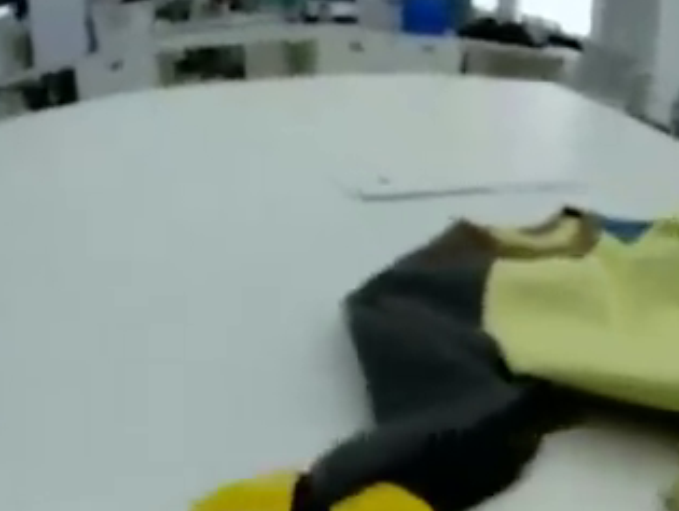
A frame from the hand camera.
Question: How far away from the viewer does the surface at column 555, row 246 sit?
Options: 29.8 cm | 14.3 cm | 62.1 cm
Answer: 29.8 cm

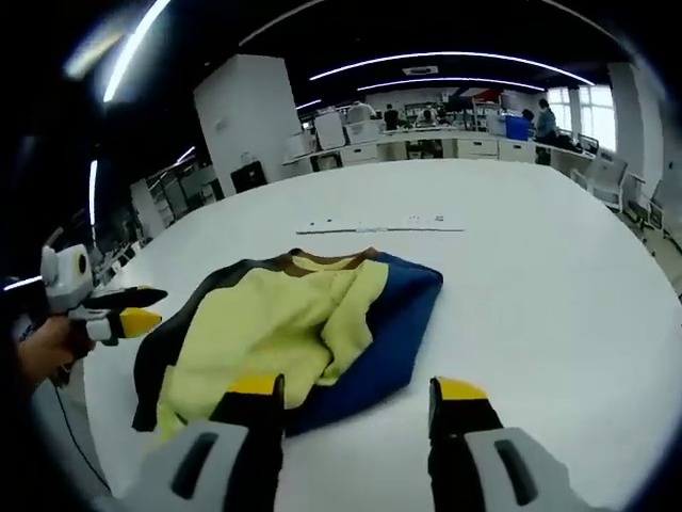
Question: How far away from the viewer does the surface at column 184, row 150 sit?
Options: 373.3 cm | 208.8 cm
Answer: 373.3 cm

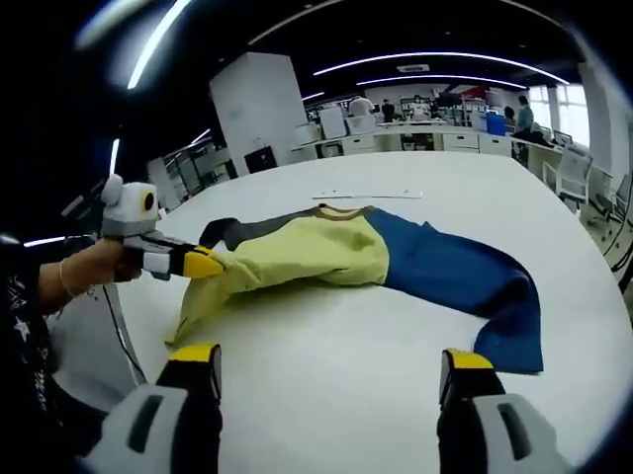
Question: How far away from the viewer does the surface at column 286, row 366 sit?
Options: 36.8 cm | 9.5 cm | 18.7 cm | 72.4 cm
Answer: 18.7 cm

